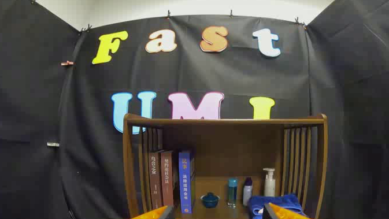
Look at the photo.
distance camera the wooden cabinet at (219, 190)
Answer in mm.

749 mm, roughly.

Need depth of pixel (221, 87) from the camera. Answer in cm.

It's 119.3 cm away.

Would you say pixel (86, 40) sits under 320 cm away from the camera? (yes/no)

Yes

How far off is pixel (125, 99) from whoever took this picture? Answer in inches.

47.9 in.

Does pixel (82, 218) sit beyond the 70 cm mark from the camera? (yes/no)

Yes

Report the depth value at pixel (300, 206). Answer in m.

Close to 0.463 m.

